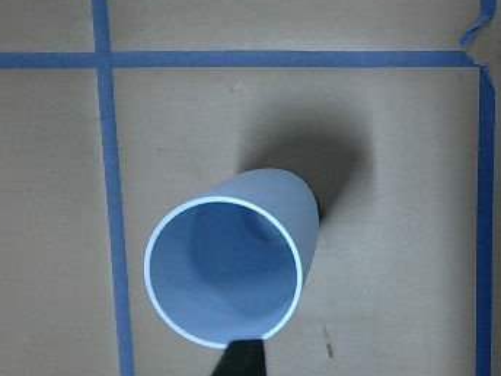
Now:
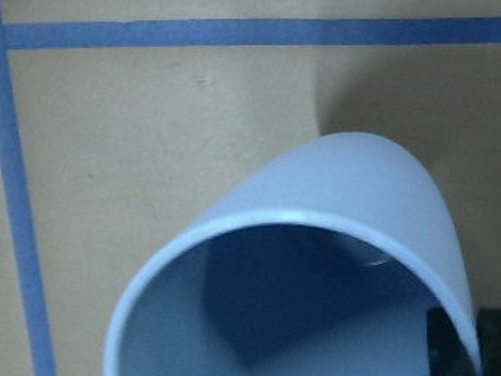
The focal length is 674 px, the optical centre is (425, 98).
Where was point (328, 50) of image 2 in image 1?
[311, 70]
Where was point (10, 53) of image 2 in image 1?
[114, 69]
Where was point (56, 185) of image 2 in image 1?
[137, 155]
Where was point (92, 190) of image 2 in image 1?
[160, 158]
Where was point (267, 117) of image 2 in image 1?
[272, 112]
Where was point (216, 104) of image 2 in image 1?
[241, 103]
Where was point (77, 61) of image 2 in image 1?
[156, 76]
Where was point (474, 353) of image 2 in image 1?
on the gripper
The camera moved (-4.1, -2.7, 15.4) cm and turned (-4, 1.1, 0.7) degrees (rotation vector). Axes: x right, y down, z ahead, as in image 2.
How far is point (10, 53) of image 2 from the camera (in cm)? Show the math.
Same point in image 1: (114, 69)
Lens distortion: small
Corrected for the turn = (114, 69) rotated by (4, -1.1, -0.7) degrees = (96, 25)
Shift in x = 96 − 10 = 86 px
Pixels from centre = 96 − 425 = -329 px
Depth = (focal length × move right − pixels from centre × move ahead) ÷ shift = (674 × (-4.1) − (-329) × 15.4) ÷ 86 = (-2763.4 − (-5066.6)) ÷ 86 = 2303.2 ÷ 86 = 26.8 cm
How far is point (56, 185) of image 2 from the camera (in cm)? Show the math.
Same point in image 1: (137, 155)
Lens distortion: small
Corrected for the turn = (137, 155) rotated by (4, -1.1, -0.7) degrees = (123, 112)
Shift in y = 112 − 185 = -73 px
Pixels from centre = 112 − 98 = 14 px
Depth = (focal length × move down − pixels from centre × move ahead) ÷ shift = (674 × (-2.7) − 14 × 15.4) ÷ (-73) = (-1819.8 − 215.6) ÷ (-73) = -2035.4 ÷ (-73) = 27.9 cm
